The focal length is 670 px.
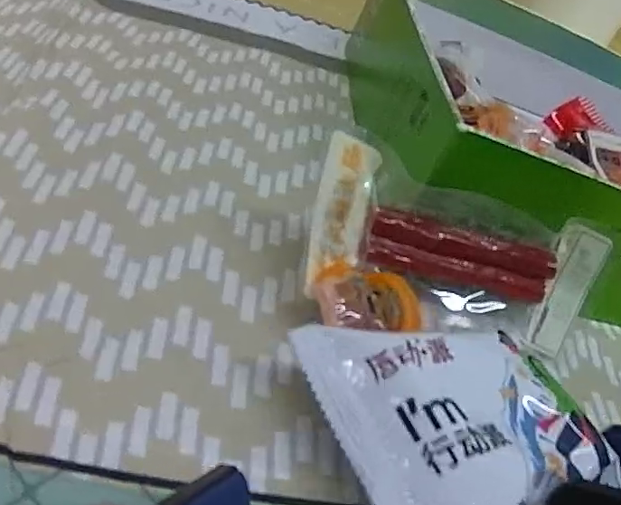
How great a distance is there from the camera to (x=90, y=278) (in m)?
0.21

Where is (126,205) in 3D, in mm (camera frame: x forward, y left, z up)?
(241, 68, 17)

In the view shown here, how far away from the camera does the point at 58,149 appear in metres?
0.25

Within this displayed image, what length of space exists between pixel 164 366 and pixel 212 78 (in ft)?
0.59

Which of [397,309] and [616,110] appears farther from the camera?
[616,110]

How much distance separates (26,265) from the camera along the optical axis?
205 mm

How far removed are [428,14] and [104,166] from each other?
23.8cm

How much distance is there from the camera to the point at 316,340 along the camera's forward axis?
18.3 centimetres

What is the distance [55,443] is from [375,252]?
0.12 m

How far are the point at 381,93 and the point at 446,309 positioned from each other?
12.6 centimetres

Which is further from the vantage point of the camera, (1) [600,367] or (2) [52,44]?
(2) [52,44]

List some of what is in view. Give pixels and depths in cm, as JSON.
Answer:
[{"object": "orange-wrapped snack", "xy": [371, 297], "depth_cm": 21.5}]

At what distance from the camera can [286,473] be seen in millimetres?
182

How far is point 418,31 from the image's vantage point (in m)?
0.28

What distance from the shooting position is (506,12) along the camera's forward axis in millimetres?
396

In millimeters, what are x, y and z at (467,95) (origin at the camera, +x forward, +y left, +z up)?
(351, -82, 86)

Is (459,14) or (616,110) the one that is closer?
(459,14)

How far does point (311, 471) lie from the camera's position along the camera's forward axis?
0.606 ft
